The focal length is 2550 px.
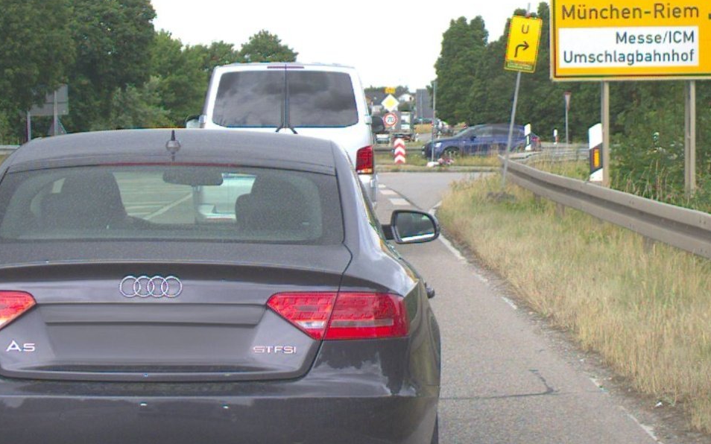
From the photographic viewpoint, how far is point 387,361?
25.1 feet

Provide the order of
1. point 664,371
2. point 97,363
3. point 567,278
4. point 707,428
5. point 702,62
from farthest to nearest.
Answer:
point 702,62
point 567,278
point 664,371
point 707,428
point 97,363

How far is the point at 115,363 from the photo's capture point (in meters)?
7.57

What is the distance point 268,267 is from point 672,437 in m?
4.40

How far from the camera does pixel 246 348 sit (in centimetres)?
768

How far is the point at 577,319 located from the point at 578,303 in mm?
824

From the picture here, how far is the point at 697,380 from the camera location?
12.9 metres

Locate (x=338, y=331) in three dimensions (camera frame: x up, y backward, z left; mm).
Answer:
(-323, -7614, 50)

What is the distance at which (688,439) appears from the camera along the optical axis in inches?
455

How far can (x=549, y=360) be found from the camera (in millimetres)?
15121

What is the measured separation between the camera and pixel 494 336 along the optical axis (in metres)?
16.8

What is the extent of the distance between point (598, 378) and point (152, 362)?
6.95 meters

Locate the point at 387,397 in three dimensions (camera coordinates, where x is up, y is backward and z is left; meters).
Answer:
(-0.52, -7.61, -0.10)

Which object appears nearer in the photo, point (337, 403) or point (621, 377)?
point (337, 403)

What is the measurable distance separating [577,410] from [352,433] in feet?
17.2

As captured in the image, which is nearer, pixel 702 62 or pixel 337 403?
pixel 337 403

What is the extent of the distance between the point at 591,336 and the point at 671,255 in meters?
2.88

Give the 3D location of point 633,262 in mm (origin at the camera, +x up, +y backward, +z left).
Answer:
(-305, -19351, -2098)

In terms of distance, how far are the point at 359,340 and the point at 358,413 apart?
0.71 ft

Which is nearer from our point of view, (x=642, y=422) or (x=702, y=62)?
(x=642, y=422)

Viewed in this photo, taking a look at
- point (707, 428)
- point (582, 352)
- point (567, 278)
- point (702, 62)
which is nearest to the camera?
point (707, 428)

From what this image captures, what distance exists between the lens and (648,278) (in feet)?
59.2

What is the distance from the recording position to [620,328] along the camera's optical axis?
50.9ft
